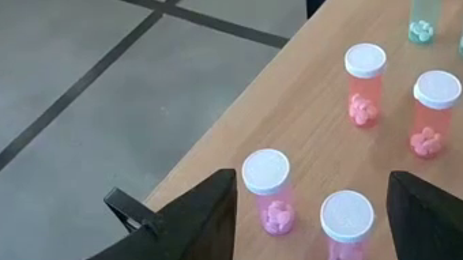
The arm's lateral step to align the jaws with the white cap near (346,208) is 1 in to the right.
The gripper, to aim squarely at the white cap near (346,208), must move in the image down.
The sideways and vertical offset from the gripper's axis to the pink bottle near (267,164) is 1 in to the left and 2 in down.
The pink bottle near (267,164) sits 5 in from the gripper's fingertips.
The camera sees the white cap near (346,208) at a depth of 9 in.
